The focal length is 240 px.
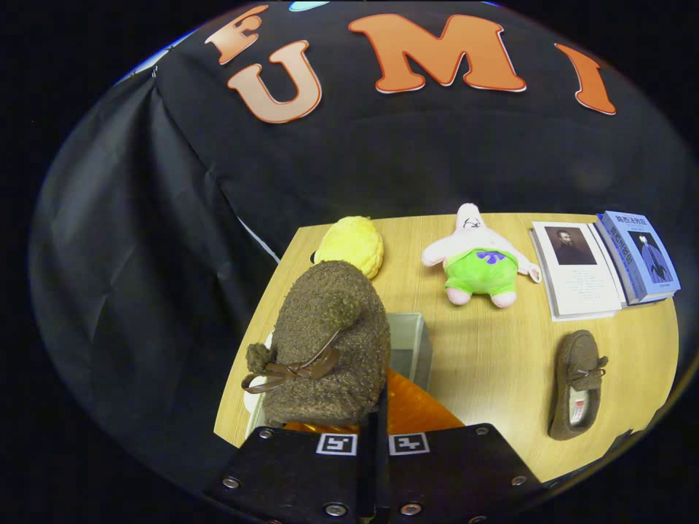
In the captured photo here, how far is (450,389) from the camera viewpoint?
1.030 ft

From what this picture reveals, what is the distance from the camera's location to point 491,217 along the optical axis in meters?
0.55

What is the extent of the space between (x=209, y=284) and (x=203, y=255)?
12.8cm

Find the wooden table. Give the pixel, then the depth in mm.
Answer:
(499, 364), 309 mm

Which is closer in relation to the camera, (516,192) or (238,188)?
(516,192)

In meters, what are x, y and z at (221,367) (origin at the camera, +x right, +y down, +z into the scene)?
(-0.527, 0.470, 0.771)

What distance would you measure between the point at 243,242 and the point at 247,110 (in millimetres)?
604

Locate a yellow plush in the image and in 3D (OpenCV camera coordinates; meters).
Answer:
(352, 246), at (0.005, -0.037, 0.487)

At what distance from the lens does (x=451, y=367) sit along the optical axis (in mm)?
342

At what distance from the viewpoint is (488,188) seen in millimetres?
545

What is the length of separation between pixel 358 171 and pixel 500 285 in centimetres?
52.6

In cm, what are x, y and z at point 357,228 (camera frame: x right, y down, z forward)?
(1.6, -8.6, 52.1)

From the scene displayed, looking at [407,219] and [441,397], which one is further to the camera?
[407,219]

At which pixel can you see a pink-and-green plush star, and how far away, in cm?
(480,266), 34.6 cm

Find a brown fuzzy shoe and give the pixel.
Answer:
(328,342)

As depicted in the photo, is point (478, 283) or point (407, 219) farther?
point (407, 219)

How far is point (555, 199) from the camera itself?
1.522ft

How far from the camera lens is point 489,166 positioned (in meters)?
0.49

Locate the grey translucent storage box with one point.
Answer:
[411,338]

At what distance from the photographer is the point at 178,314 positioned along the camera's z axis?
2.213 ft

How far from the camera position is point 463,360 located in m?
0.34

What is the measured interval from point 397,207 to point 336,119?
0.36 meters
